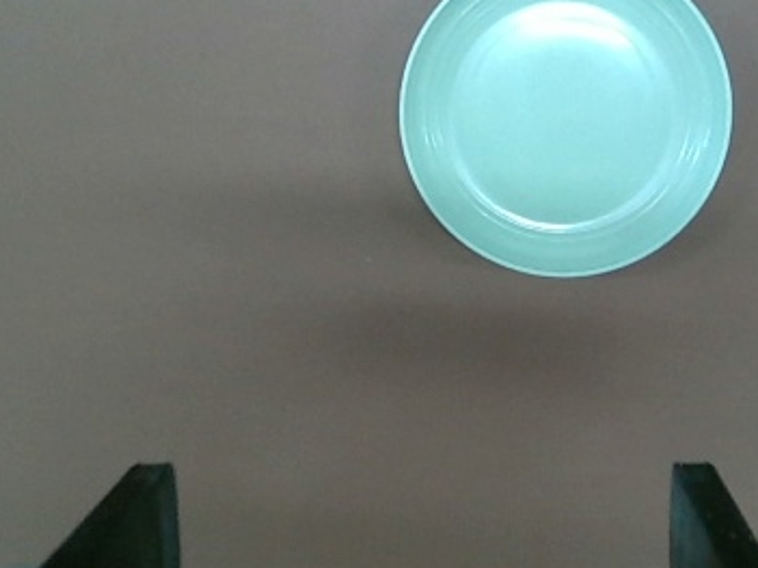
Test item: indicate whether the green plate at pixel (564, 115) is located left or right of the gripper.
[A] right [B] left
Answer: [A] right
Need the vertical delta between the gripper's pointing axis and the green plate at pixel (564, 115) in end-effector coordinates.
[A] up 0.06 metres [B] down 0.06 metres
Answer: [A] up 0.06 metres
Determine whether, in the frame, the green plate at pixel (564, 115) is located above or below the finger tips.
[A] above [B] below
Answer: [A] above
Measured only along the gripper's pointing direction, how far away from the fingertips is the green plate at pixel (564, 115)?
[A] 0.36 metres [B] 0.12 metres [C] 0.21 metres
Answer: [A] 0.36 metres
